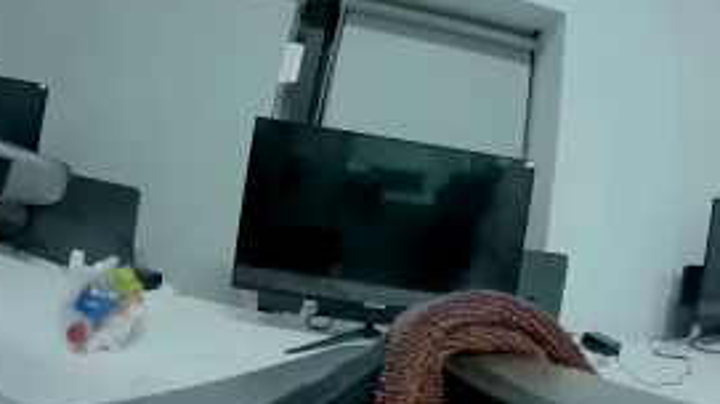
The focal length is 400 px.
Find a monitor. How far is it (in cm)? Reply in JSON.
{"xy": [360, 219], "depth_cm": 82.1}
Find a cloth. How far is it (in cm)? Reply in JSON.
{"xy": [418, 360], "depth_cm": 8.8}
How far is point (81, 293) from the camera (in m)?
0.515
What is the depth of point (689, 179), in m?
1.304
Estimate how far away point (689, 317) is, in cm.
108.8
